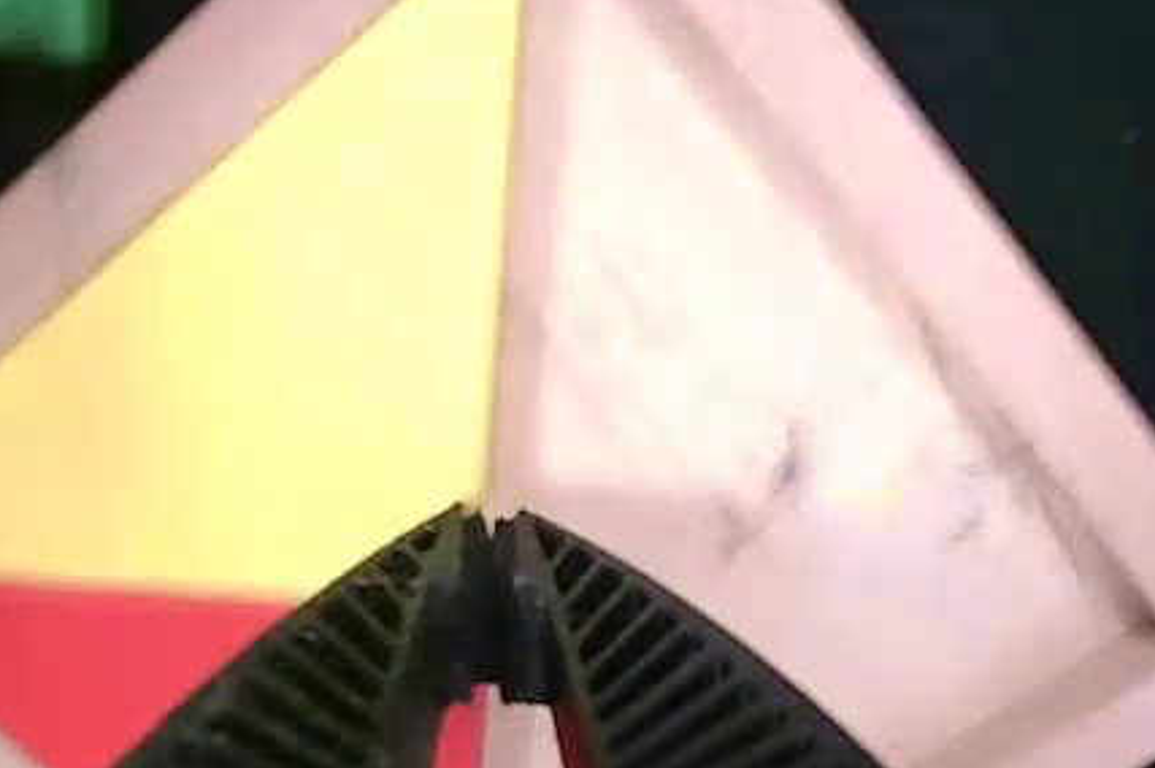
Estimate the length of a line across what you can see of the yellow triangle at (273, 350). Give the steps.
Physical size ≈ 3.8 cm
Edges: (155, 219), (421, 515)
Size in the image = √((421 - 155)² + (515 - 219)²) = 398 px
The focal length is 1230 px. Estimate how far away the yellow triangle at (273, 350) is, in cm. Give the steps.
Depth = focal length · physical size / size in the image = 1230 · 3.8 / 398 = 11.7 cm
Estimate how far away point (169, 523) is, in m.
0.123
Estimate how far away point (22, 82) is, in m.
0.113
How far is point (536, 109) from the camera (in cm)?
11.4
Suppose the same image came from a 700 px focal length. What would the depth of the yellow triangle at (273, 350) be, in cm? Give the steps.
Depth = focal length · physical size / size in the image = 700 · 3.8 / 398 = 6.7 cm
